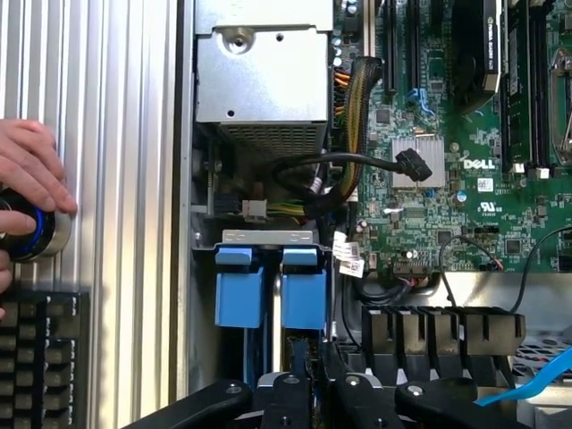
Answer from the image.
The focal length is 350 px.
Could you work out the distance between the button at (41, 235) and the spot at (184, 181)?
234mm
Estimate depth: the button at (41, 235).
315mm
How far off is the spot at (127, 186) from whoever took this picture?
343mm
